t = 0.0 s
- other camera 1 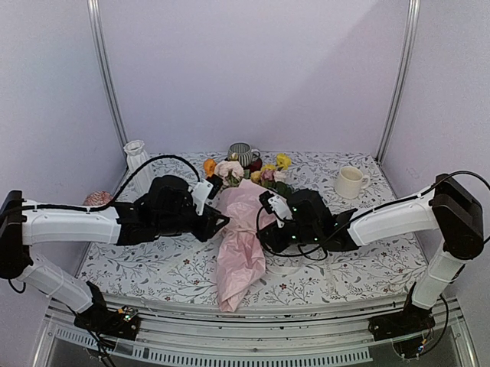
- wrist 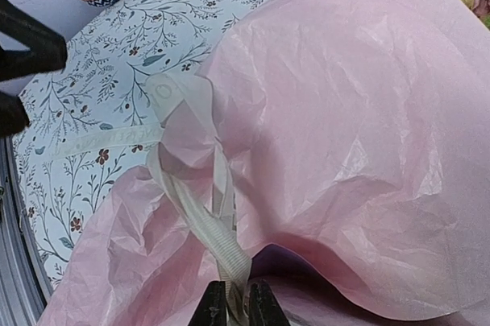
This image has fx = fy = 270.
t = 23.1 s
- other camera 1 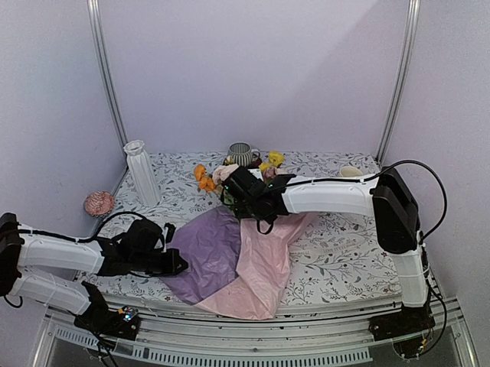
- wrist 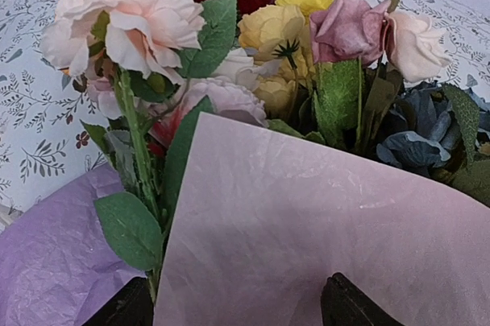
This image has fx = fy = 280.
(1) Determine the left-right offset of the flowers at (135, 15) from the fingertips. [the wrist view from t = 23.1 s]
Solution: left by 4.0 centimeters
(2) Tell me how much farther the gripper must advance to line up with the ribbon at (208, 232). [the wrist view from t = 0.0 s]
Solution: approx. 1.6 centimeters
